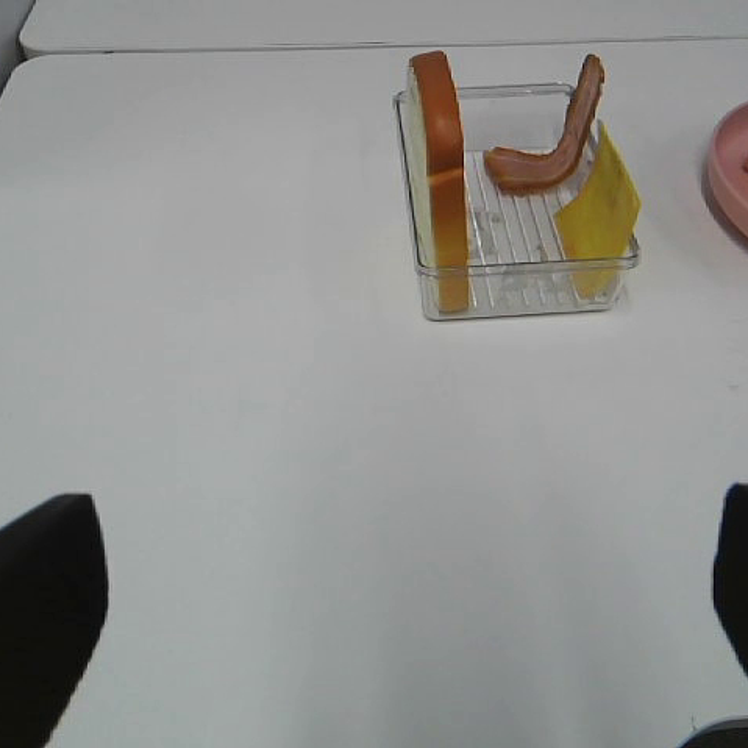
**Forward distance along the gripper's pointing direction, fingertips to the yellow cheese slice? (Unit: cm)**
39.0 centimeters

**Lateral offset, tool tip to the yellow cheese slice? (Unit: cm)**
Right: 12.5 centimeters

